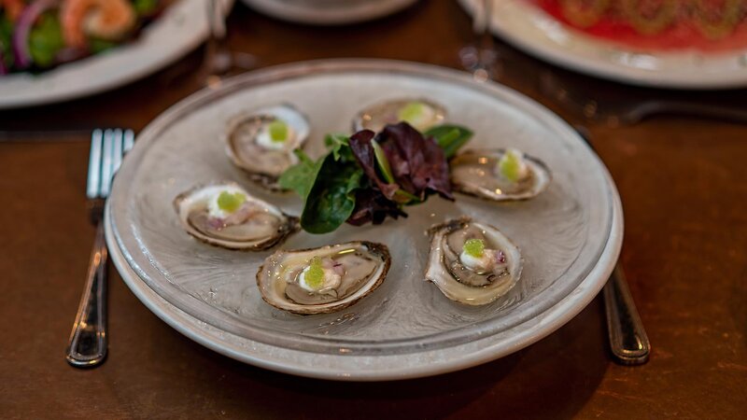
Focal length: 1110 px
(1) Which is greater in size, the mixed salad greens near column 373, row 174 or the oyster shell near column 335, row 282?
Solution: the mixed salad greens
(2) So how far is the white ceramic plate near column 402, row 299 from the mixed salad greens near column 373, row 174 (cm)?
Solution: 8.4 centimetres
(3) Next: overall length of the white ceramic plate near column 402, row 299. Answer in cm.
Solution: 29.1 centimetres
